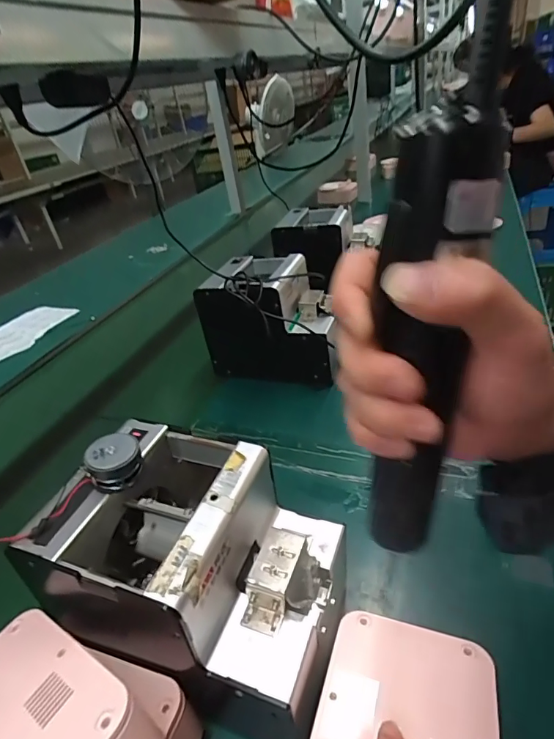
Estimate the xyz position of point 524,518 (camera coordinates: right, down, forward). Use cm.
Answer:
(11.9, 7.2, 21.4)

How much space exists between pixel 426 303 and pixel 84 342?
36.75 inches

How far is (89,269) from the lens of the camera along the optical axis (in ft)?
4.075

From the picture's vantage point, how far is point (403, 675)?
278mm

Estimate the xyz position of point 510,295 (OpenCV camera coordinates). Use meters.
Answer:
(0.079, -0.025, 0.150)

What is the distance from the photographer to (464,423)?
0.685 ft

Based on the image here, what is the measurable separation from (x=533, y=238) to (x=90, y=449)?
270.3 cm

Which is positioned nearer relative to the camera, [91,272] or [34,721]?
[34,721]

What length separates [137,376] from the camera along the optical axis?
26.91 inches

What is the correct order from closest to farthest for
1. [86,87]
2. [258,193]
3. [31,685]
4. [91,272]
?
[31,685] → [86,87] → [91,272] → [258,193]

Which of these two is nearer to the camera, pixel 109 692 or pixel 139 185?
pixel 109 692

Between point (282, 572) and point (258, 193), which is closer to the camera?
point (282, 572)

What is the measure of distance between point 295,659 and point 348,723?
0.143ft

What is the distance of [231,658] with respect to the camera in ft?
0.871

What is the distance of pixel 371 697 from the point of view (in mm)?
266

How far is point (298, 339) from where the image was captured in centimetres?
59.0

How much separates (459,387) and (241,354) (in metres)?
0.452

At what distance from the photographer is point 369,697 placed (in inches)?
10.47

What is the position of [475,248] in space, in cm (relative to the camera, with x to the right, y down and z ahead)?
(7.1, -4.3, 16.0)

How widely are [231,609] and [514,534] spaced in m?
0.180

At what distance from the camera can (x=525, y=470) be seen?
235 millimetres

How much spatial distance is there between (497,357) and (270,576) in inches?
7.80

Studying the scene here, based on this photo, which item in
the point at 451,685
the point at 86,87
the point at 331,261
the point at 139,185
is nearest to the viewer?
the point at 451,685
